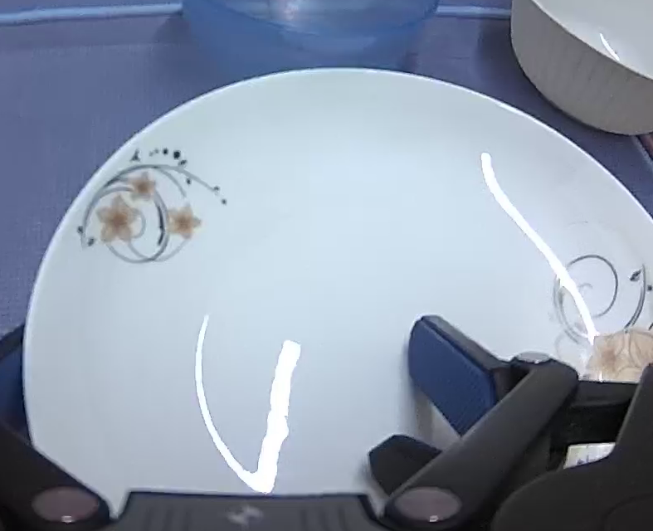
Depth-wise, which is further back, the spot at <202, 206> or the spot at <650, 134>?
the spot at <650, 134>
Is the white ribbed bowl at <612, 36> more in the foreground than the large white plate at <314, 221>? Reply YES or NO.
NO
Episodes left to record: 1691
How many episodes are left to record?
1691 episodes
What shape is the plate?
Round
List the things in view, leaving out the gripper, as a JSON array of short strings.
["white plate with floral decoration", "translucent blue container", "white ribbed bowl", "purple-blue cloth"]
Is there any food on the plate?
No, there isn't.
